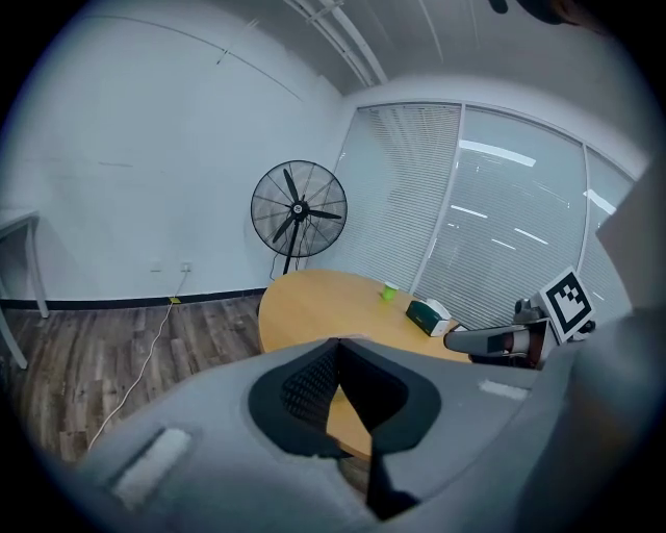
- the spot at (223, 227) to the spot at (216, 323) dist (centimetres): 80.0
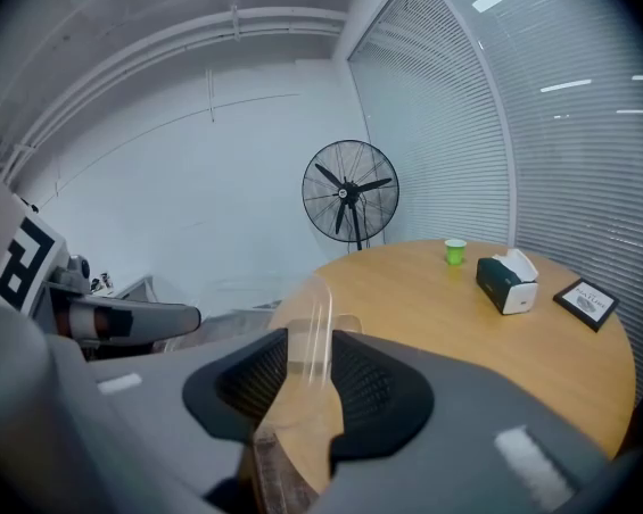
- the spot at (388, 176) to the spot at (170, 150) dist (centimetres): 188.2
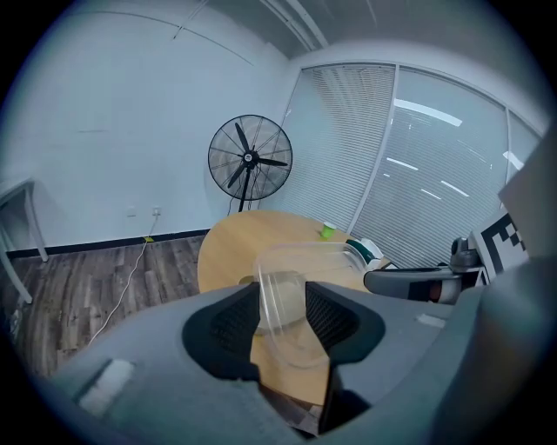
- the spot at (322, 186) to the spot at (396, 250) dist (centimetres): 78.6
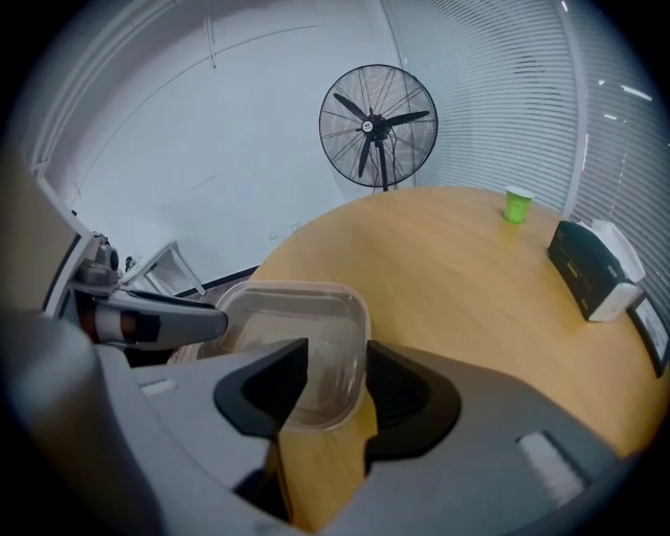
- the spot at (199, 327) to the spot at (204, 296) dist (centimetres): 204.9
